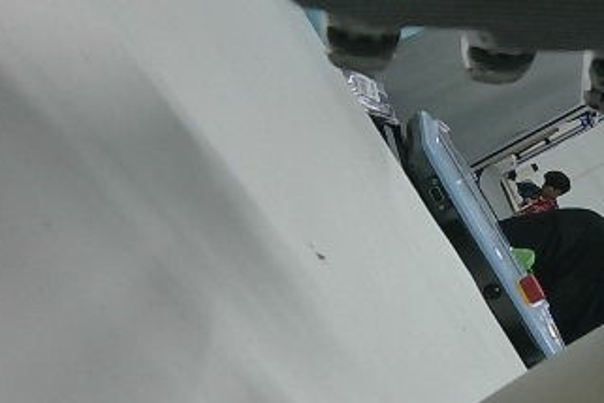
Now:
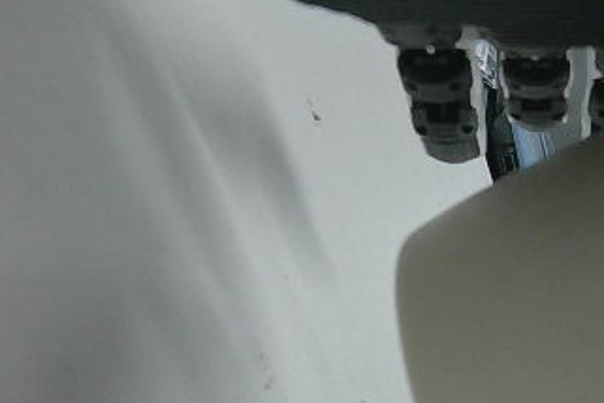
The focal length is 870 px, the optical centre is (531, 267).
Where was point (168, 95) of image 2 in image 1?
[236, 312]
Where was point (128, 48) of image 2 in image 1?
[199, 288]
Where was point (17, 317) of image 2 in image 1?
out of view
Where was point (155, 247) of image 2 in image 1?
out of view
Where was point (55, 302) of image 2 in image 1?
out of view
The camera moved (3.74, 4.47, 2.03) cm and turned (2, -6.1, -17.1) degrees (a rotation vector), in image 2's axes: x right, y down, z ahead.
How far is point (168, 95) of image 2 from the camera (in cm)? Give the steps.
Match in image 1: (236, 312)
Lens distortion: small
With the camera's turn undone = (236, 312) rotated by (-2, 6.1, 17.1) degrees = (330, 268)
Shift in y = 268 - 95 = 173 px
Pixels from centre = 268 - 267 = 1 px
Depth = (focal length * move down - pixels from centre * move ahead) / shift = (870 * 4.47 - 1 * 2.03) / 173 = (3888.9 - 2.03) / 173 = 3886.87 / 173 = 22.5 cm
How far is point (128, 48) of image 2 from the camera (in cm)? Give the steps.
Match in image 1: (199, 288)
Lens distortion: small
With the camera's turn undone = (199, 288) rotated by (-2, 6.1, 17.1) degrees = (304, 235)
Shift in y = 235 - 48 = 187 px
Pixels from centre = 235 - 267 = -32 px
Depth = (focal length * move down - pixels from centre * move ahead) / shift = (870 * 4.47 - (-32) * 2.03) / 187 = (3888.9 - (-64.96)) / 187 = 3953.86 / 187 = 21.1 cm
